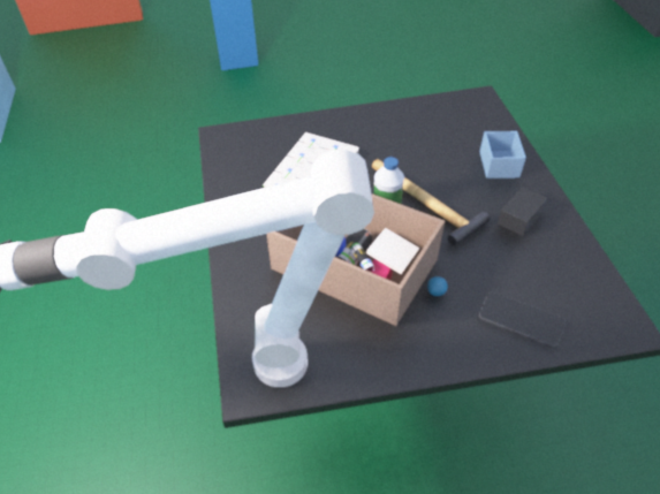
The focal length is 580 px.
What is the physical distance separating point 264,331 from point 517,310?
51.8 centimetres

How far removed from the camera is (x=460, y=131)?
5.210 ft

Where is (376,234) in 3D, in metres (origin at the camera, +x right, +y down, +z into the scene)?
(0.103, -0.028, 1.327)

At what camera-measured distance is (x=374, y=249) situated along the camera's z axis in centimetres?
121.4

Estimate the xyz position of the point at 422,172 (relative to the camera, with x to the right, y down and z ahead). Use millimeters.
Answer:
(228, -186, 1483)

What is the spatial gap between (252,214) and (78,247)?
0.829 feet

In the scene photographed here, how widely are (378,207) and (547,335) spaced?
419 millimetres

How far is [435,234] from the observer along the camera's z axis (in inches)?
46.30

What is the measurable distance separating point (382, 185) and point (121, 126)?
180.4 cm

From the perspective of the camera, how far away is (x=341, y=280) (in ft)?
3.828

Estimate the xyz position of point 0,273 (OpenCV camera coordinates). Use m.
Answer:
(-0.475, 0.038, 0.812)

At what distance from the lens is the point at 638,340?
1151 mm

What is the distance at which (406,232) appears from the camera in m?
1.271

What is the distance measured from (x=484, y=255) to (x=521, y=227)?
10.7cm

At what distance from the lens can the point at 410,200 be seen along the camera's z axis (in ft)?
4.639

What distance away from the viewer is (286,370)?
3.501 ft

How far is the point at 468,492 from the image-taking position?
1.567 meters
